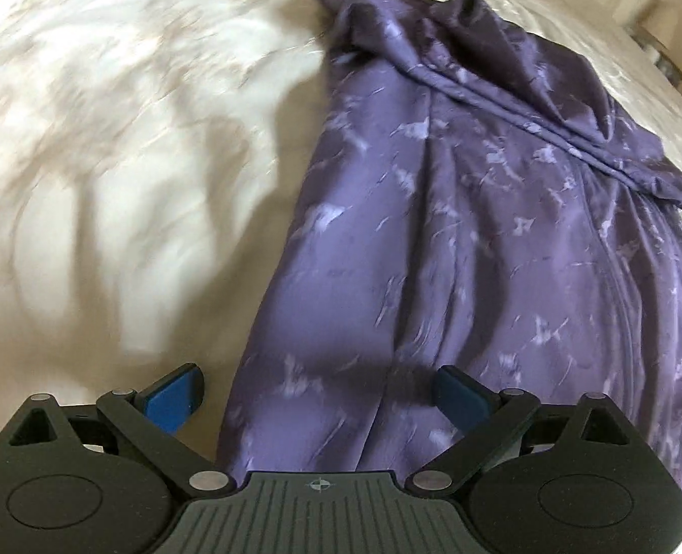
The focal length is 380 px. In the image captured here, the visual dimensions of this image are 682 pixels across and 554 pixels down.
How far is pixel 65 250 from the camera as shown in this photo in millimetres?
137

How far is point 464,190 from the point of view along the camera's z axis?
0.670 feet

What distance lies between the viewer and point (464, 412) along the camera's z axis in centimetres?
11.3

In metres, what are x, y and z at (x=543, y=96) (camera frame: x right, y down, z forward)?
(0.175, -0.155, 0.262)

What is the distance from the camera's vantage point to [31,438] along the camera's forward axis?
0.206 feet

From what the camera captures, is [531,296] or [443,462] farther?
[531,296]

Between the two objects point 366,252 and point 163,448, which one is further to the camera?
point 366,252

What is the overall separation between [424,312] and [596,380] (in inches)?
4.43

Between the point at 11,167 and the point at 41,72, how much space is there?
0.100m

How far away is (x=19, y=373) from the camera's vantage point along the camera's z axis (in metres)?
0.110

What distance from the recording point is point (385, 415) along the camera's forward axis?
0.446ft

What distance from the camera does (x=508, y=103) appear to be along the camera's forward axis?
269 mm

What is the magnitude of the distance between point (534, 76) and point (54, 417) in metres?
0.380

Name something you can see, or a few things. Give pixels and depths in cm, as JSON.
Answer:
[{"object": "purple garment", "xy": [476, 249], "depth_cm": 18.3}, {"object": "cream bed", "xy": [95, 157], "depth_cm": 16.2}]

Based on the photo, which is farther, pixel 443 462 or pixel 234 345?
pixel 234 345

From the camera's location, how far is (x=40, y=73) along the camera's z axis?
0.580 feet

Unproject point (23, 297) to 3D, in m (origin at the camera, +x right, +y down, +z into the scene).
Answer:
(-0.140, 0.008, 0.122)
